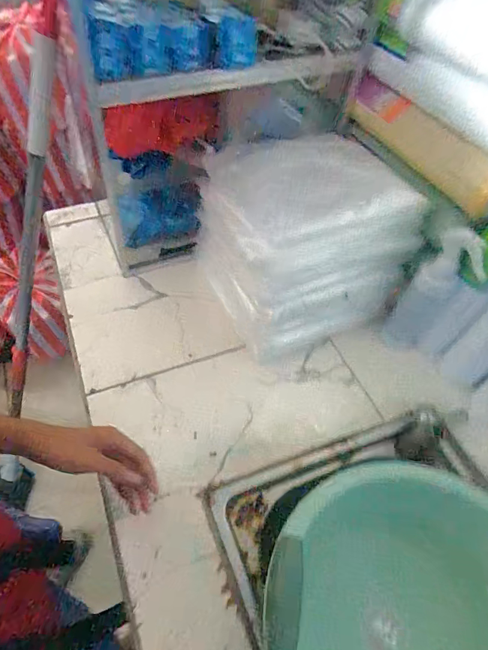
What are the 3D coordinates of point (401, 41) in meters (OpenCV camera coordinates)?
(0.203, -0.371, 0.545)

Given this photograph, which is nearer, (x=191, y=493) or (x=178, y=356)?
(x=191, y=493)

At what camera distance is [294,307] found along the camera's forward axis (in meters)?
0.583

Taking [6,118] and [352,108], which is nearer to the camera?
[352,108]

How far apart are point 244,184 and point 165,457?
435 mm

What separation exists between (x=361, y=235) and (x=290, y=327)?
163mm

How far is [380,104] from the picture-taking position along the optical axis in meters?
0.618

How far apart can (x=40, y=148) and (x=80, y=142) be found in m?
0.637

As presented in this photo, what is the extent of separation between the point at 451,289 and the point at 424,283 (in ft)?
0.109

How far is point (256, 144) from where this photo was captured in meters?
0.616

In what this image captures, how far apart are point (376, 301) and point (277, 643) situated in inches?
18.42

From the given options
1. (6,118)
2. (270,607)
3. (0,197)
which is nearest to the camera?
(270,607)

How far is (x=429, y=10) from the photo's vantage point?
0.510 metres

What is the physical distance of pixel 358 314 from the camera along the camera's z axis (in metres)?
0.644

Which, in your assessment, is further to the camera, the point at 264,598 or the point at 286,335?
the point at 286,335

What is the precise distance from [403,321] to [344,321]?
93 millimetres

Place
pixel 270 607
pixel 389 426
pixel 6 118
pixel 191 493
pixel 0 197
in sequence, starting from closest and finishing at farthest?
pixel 270 607, pixel 191 493, pixel 389 426, pixel 6 118, pixel 0 197

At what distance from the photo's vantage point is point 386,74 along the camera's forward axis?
0.583 m

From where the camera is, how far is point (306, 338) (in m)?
0.637

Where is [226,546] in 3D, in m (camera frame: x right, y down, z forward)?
(-0.022, 0.271, 0.476)

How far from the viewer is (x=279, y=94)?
62.3 cm

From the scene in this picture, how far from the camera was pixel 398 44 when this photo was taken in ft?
1.807

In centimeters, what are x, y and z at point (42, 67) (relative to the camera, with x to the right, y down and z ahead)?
(-56.5, -71.8, 106.1)
